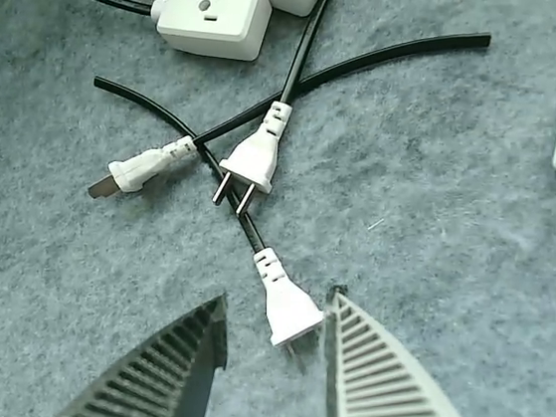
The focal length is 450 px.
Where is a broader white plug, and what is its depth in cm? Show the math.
Location: (128, 176)
Edge pixels: (88, 189), (192, 152)
Apparent size = sqrt((192 - 88)^2 + (189 - 152)^2) = 110 px
Actual size: about 5.0 cm
Distance from the camera = focal length * actual size / apparent size = 450 * 5.0 / 110 = 20.5 cm
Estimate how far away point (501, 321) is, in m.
0.162
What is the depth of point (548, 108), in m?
0.170
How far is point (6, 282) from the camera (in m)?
0.234
